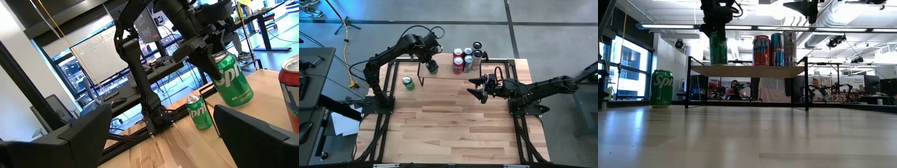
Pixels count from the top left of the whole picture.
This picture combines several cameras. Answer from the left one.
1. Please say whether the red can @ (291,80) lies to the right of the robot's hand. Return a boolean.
True
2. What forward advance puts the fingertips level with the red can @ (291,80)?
7.2 cm
